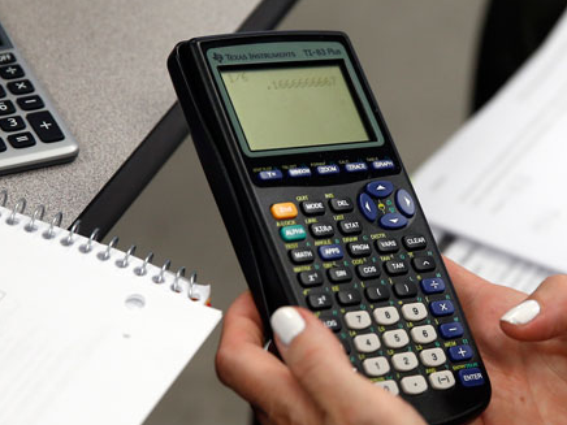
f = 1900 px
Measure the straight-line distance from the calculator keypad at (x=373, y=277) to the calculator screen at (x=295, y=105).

Approx. 0.083 m.

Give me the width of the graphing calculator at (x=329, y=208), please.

Approx. 0.076 m.

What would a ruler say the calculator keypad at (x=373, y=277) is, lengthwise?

Approx. 0.109 m.

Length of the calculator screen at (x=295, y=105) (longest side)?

Approx. 0.057 m.

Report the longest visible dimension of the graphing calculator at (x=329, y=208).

Approx. 0.186 m.

